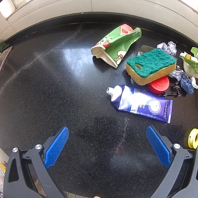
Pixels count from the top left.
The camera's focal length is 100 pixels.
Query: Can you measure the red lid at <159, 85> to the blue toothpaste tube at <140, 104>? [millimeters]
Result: 72
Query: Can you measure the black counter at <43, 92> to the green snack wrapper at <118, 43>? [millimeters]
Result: 249
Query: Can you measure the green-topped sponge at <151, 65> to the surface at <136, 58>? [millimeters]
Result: 46
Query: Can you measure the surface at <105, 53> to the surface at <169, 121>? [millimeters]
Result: 243
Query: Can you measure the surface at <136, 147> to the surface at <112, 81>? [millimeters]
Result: 175
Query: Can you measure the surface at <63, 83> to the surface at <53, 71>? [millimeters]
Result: 64
